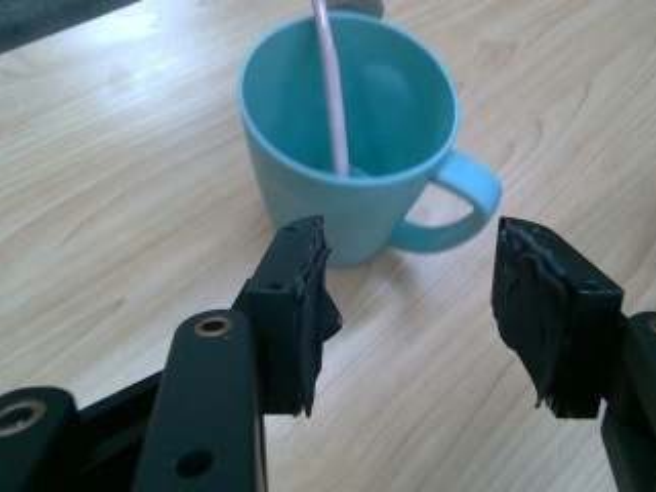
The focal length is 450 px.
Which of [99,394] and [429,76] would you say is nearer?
[429,76]

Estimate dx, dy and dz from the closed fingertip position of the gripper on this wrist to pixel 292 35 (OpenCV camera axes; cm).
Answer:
(-3.5, -9.7, 7.8)

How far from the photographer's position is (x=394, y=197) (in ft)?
0.56

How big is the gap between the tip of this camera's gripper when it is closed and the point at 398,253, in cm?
14.8

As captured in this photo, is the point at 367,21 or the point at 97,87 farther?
the point at 97,87

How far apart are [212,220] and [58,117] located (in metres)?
0.12

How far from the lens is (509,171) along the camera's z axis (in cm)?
28.8

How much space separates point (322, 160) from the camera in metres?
0.26

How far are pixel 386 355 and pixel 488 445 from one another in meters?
0.07

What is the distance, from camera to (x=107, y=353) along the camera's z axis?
0.745ft

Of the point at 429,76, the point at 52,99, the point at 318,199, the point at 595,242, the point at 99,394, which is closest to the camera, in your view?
the point at 318,199

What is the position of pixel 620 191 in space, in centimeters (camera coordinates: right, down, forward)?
(20.1, -3.7, 28.7)

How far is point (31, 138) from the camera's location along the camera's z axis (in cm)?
27.7

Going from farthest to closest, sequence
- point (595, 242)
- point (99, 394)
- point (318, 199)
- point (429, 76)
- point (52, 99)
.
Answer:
point (52, 99) > point (595, 242) > point (99, 394) > point (429, 76) > point (318, 199)

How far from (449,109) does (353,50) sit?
5.8cm

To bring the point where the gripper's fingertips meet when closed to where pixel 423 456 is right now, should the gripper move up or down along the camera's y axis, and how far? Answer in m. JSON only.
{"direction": "down", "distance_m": 0.095}

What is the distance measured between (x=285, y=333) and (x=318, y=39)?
0.515 ft

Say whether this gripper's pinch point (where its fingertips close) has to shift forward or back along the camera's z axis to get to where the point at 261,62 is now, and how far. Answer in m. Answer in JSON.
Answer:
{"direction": "forward", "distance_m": 0.072}

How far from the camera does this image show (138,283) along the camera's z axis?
0.24 metres

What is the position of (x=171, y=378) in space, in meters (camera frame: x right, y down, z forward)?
(-0.022, 0.018, 0.064)

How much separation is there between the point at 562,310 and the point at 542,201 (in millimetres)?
232

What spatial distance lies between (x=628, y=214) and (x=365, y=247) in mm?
191

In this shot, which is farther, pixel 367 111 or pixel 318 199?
pixel 367 111

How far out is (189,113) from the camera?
0.29 meters

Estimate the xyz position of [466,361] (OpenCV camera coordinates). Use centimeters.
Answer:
(7.5, 6.2, 23.3)

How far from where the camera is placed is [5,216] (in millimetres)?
256

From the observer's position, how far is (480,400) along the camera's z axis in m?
0.23
